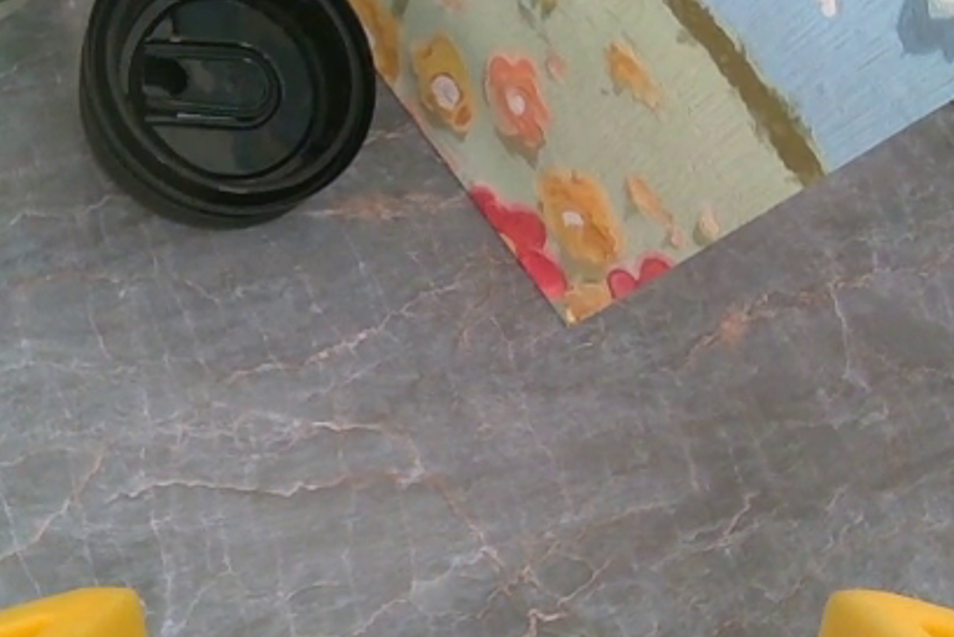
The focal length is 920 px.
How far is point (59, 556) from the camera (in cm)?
27.9
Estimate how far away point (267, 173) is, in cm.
30.1
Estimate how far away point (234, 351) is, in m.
0.317
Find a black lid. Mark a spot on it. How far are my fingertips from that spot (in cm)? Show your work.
Where the fingertips would meet: at (480, 631), depth ≈ 9.4 cm
Black lid: at (229, 78), depth ≈ 29.8 cm
Ahead = object depth - fingertip depth = 29.8 - 9.4 = 20.4 cm
Right of the fingertips ≈ -7.9 cm
Down from the fingertips ≈ -10.4 cm
Straight-line distance = sqrt(ahead^2 + right^2 + down^2) = sqrt(20.4^2 + (-7.9)^2 + (-10.4)^2) = 24.2 cm
